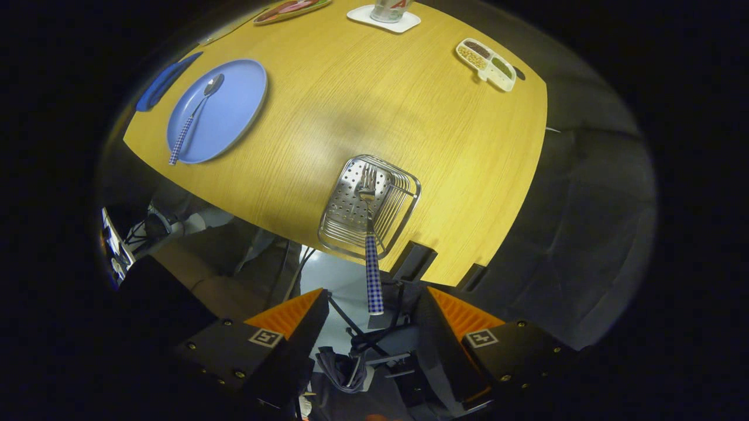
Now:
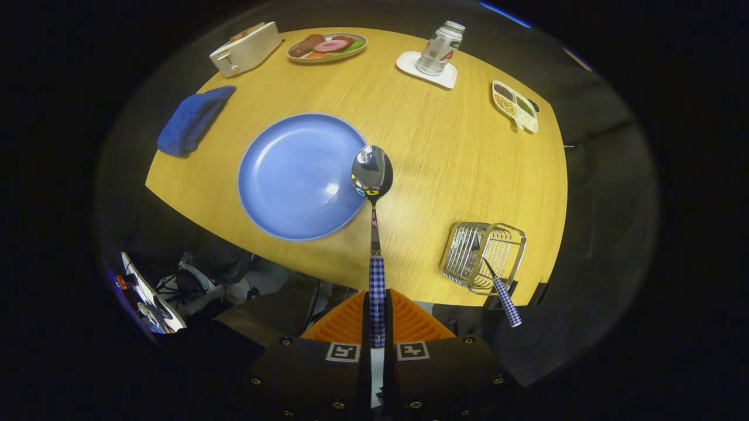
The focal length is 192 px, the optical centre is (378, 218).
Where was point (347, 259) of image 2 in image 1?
[231, 187]
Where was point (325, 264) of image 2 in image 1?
[219, 193]
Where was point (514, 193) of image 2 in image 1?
[450, 141]
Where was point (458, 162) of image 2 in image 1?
[374, 95]
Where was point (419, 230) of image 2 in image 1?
[306, 163]
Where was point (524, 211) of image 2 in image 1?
[459, 167]
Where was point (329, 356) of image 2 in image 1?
on the gripper
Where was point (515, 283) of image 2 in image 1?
[430, 251]
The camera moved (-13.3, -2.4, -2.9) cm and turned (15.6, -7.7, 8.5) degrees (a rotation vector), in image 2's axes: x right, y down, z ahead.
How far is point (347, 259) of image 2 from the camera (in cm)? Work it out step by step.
In image 1: (231, 187)
Lens distortion: too large to triangulate
Estimated depth ≈ 27.9 cm
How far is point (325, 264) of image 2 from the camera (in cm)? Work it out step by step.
In image 1: (219, 193)
Lens distortion: too large to triangulate
Estimated depth ≈ 27.7 cm
